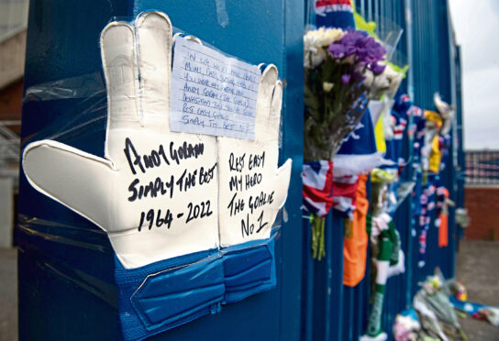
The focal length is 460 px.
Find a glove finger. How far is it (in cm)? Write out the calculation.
Pixel: (154, 67)
Endpoints: (153, 12), (155, 126)
Size in pixels = sqrt((155 - 153)**2 + (126 - 12)**2) = 114 px
Real size ~ 9.8 cm
Depth = focal length * real size / size in pixels = 460 * 9.8 / 114 = 39.5 cm
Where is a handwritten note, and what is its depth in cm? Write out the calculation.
Pixel: (212, 93)
Endpoints: (174, 47), (252, 138)
Size in pixels = sqrt((252 - 174)**2 + (138 - 47)**2) = 120 px
Real size ~ 11.9 cm
Depth = focal length * real size / size in pixels = 460 * 11.9 / 120 = 45.6 cm
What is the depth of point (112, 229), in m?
0.38
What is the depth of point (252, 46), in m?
0.51
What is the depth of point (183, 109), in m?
0.42
